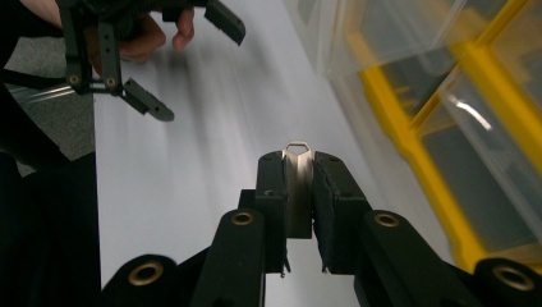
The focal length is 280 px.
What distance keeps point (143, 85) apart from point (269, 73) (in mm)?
141

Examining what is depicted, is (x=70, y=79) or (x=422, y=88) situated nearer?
(x=70, y=79)

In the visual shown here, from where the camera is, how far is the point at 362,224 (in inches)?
2.66

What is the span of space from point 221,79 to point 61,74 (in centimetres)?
119.5

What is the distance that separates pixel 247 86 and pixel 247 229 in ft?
0.84

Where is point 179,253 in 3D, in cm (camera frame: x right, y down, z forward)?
(-7.8, 8.6, 23.8)

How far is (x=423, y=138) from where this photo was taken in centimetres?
22.7

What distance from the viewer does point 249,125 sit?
28.3cm

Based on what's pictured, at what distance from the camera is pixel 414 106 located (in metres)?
0.23

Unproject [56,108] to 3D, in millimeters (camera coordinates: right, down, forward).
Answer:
(-859, -182, 1108)

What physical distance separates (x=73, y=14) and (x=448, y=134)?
0.28 meters

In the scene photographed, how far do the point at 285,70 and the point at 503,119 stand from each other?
206mm

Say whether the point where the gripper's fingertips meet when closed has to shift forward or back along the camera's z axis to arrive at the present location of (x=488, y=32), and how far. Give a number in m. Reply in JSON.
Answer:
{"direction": "forward", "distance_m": 0.033}

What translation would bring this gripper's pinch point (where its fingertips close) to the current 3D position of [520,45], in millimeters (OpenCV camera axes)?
(113, -59, 23)

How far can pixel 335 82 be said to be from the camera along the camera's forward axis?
0.972ft

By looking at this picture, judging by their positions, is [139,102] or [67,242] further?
[67,242]

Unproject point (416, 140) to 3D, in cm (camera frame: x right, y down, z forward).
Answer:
(12.4, -1.1, 23.5)

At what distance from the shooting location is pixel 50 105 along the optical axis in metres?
1.11

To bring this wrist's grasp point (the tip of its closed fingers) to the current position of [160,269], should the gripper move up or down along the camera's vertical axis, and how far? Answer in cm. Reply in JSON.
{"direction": "down", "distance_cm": 1.7}

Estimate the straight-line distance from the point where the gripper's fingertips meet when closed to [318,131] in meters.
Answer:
0.17

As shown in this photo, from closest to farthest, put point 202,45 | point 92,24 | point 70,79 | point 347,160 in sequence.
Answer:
point 70,79 < point 92,24 < point 347,160 < point 202,45

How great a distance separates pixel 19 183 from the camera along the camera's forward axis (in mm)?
308

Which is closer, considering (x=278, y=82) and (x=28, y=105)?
(x=278, y=82)

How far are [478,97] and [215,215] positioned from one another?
8.29 inches

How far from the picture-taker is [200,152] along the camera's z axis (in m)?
0.27

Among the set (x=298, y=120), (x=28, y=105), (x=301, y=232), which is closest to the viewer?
(x=301, y=232)

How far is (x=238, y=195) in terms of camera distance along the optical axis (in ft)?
0.84
